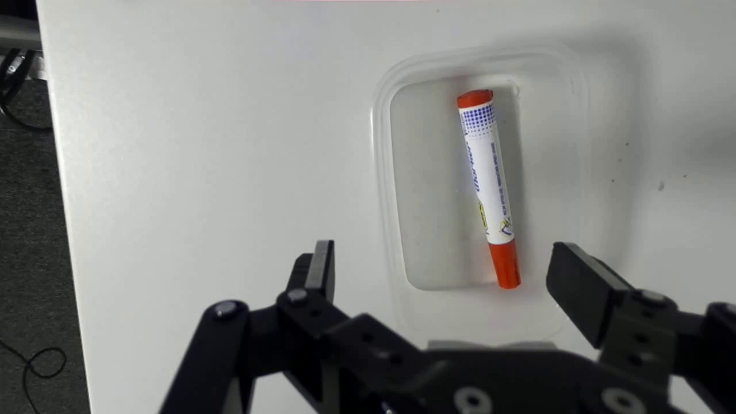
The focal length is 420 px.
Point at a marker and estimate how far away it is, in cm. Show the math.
Location: (490, 187)
Endpoints: (475, 192), (506, 187)
Apparent span = √((506 − 475)² + (192 − 187)²) = 31 px
Real span ≈ 1.9 cm
Distance = focal length × real span / apparent span = 420 × 1.9 / 31 = 25.7 cm
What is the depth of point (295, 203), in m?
0.28
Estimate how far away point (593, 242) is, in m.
0.29
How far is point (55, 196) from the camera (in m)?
1.01
